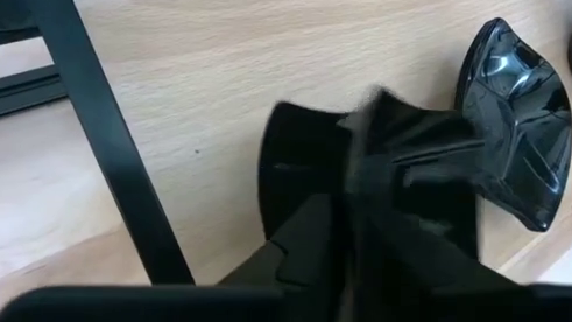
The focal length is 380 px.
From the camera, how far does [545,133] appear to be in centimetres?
19.0

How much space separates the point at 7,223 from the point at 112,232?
6.1 centimetres

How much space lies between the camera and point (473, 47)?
0.183 m

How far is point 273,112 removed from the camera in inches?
6.21

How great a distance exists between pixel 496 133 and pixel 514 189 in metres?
0.028

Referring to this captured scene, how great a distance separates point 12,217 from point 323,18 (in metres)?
0.233

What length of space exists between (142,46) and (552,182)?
0.664ft

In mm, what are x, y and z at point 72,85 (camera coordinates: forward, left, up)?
(111, 61, 22)

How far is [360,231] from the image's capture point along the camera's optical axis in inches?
3.55

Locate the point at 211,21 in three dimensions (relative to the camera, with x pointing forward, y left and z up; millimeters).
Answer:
(151, 30, 56)

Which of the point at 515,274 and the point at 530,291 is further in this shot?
the point at 515,274

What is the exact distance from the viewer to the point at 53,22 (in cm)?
11.0

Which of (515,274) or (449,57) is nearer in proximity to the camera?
(449,57)

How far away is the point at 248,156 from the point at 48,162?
0.594 ft

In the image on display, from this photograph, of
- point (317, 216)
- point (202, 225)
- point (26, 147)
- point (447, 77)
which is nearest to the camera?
point (317, 216)

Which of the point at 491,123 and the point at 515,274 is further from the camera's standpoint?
the point at 515,274

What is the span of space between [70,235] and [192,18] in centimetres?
19.1

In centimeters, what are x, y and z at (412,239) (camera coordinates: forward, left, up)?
(7.4, -2.5, -1.6)

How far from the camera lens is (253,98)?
0.157 meters

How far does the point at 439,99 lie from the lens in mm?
198

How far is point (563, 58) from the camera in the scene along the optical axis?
0.795ft

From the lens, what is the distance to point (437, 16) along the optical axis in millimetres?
201

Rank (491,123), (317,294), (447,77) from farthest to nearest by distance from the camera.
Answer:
(447,77)
(491,123)
(317,294)
